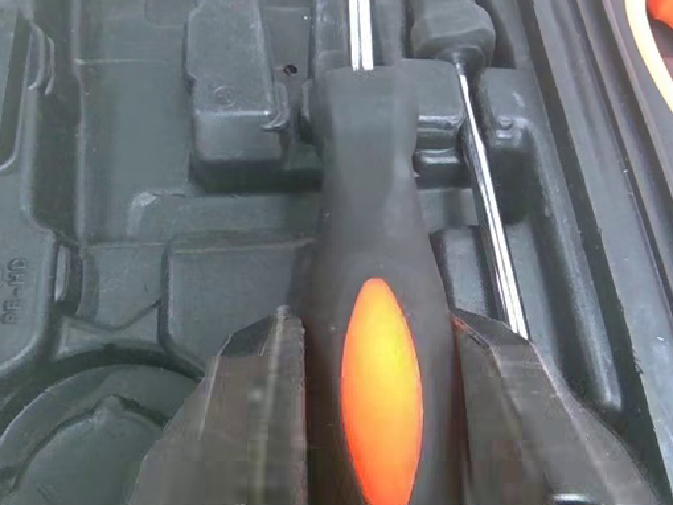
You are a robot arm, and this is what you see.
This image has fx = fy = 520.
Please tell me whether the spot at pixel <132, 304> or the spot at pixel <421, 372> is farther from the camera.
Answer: the spot at pixel <132, 304>
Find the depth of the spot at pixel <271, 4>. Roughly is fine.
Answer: 6 in
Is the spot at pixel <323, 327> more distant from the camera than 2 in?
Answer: yes
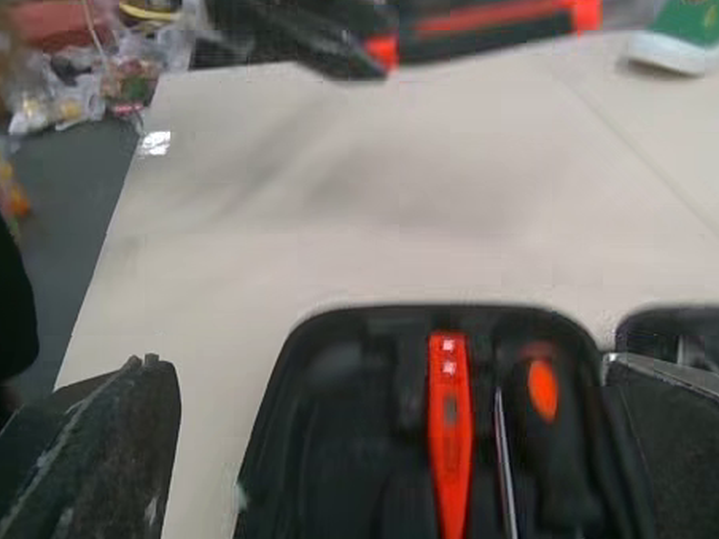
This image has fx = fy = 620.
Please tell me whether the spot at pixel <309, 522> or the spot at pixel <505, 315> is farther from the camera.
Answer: the spot at pixel <505, 315>
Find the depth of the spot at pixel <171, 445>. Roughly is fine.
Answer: 4 in
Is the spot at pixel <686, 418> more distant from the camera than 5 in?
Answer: no
